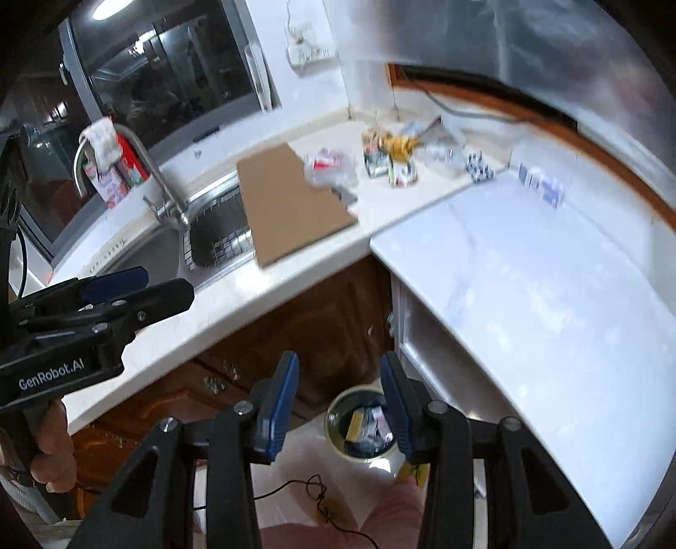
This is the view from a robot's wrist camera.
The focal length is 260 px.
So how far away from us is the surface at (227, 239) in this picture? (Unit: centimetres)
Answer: 45.5 cm
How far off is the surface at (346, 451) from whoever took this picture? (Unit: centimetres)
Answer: 65.0 cm
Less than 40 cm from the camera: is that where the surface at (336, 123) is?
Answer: Nope
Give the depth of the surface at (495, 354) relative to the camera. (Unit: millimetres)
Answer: 225 mm
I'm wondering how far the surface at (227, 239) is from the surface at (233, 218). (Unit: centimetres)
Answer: 7.3 cm
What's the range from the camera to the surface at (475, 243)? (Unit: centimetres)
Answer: 31.2 cm
